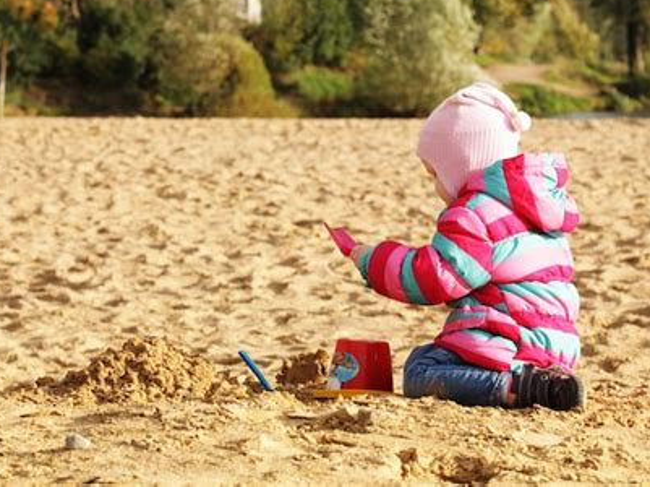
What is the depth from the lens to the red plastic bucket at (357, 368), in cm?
478.5
